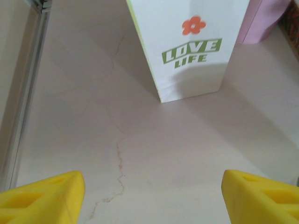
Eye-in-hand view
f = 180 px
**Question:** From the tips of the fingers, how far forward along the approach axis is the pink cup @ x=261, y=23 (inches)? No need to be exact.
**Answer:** Approx. 11in.

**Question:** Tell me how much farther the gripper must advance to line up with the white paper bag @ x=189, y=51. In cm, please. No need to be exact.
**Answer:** 18cm ahead.

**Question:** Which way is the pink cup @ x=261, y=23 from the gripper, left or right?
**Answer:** I'm going with right.

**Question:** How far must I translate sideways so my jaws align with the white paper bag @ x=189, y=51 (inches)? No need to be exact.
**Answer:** 2in to the right to line up with the white paper bag @ x=189, y=51.

